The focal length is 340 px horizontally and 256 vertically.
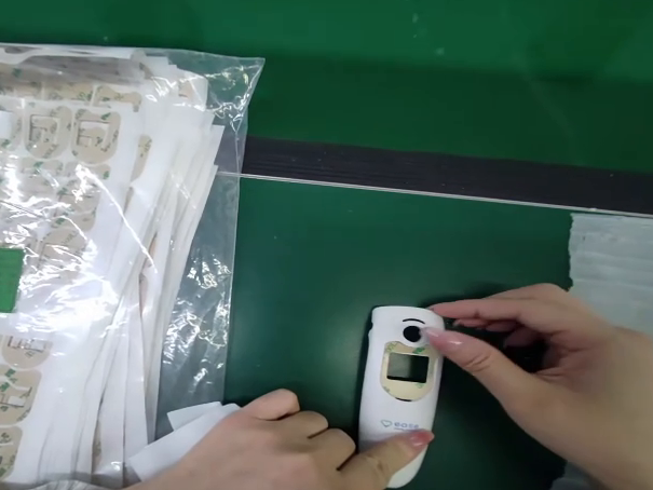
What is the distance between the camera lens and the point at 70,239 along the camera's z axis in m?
0.176

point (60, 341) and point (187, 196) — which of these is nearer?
point (60, 341)

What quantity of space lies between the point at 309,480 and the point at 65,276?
0.597 feet

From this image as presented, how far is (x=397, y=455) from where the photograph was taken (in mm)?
160

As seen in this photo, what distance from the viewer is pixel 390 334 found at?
203 mm

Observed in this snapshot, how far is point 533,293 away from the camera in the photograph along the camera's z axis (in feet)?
0.680

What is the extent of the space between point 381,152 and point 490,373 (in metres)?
0.187

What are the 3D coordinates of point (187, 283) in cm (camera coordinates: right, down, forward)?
(-9.0, 3.2, 20.5)

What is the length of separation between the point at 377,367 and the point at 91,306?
175 millimetres

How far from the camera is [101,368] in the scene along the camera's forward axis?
0.518 feet

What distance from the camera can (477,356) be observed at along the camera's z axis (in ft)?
0.586

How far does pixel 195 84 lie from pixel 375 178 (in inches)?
5.43

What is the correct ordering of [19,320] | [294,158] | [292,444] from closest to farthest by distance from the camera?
[292,444] < [19,320] < [294,158]

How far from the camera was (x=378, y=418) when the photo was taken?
7.17 inches

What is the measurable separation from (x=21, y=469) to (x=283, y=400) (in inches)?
6.10

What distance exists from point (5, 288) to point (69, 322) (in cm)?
4.7

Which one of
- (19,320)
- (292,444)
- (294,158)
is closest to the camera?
(292,444)

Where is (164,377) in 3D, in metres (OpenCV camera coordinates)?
(-0.099, 0.109, 0.179)

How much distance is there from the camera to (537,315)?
0.619 feet

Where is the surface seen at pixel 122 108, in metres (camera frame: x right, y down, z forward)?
(-0.125, -0.111, 0.206)

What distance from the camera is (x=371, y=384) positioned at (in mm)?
193

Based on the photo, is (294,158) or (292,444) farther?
(294,158)
